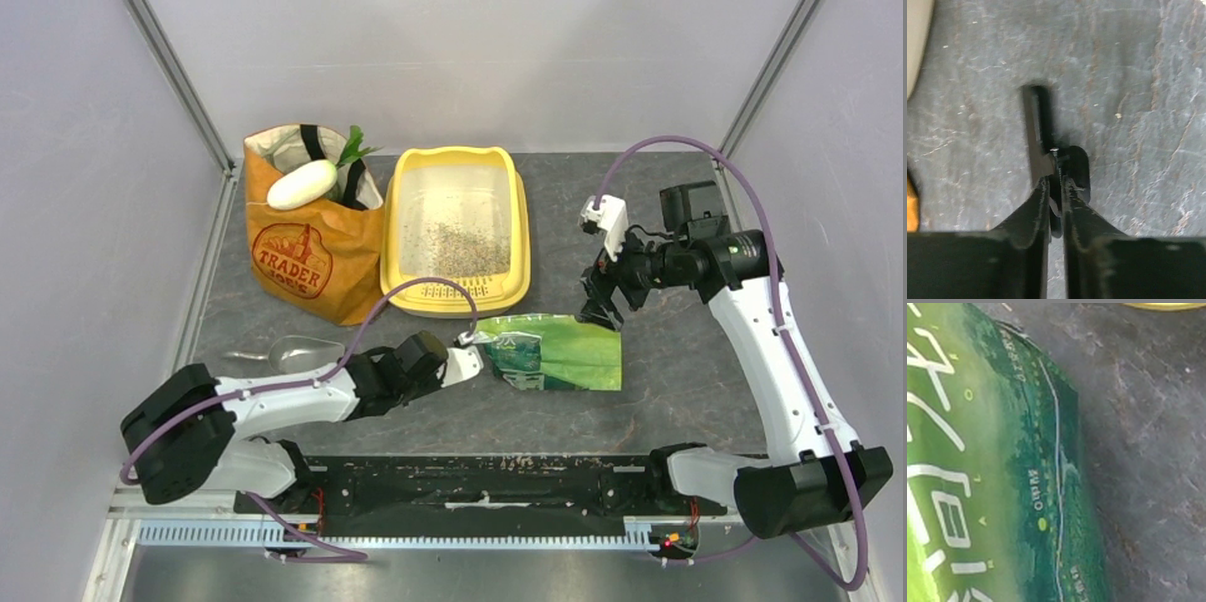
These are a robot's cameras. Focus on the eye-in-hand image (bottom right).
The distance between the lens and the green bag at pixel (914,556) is 6.9 inches.
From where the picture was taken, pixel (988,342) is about 10.0 inches away.
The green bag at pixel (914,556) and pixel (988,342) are 4.1 inches apart.
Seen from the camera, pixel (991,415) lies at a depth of 9.0 inches.
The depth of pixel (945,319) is 9.4 inches.
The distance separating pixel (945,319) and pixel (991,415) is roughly 1.5 inches.
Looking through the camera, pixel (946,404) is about 8.2 inches away.
